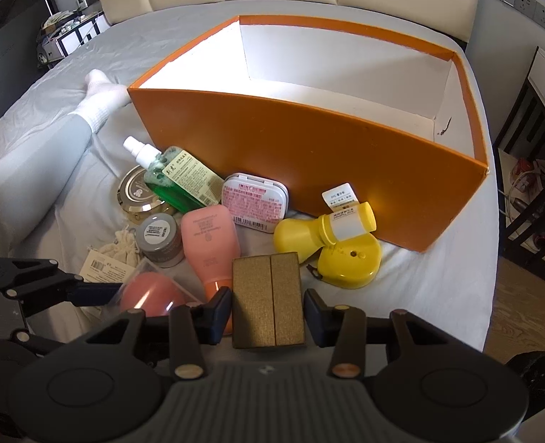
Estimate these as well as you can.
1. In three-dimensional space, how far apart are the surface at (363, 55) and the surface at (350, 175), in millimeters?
About 202 millimeters.
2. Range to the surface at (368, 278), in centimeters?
Roughly 17.9 centimeters.
